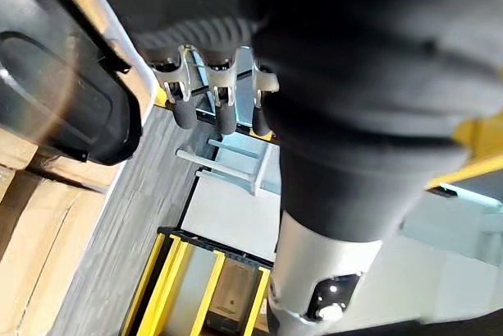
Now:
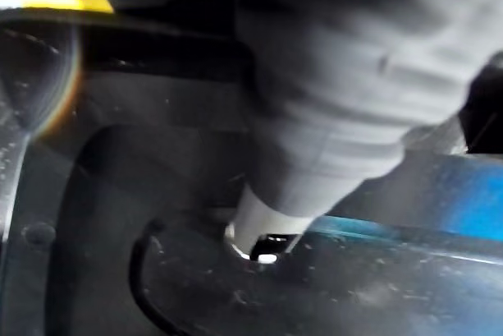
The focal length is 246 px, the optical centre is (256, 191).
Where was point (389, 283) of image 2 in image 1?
out of view
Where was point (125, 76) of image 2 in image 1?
out of view
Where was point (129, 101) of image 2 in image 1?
out of view
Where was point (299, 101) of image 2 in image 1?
on the gripper
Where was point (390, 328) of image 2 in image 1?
out of view
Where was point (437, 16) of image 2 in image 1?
moved
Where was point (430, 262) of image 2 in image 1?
out of view
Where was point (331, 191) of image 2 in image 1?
moved
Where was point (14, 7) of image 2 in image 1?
out of view
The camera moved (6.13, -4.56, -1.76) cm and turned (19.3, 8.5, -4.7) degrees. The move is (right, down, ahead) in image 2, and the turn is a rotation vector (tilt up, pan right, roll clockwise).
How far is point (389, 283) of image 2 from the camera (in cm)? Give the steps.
Match in image 1: out of view, so can't triangulate
Depth ≈ 9.4 cm
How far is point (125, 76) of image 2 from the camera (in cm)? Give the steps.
Match in image 1: out of view, so can't triangulate
Depth ≈ 9.2 cm
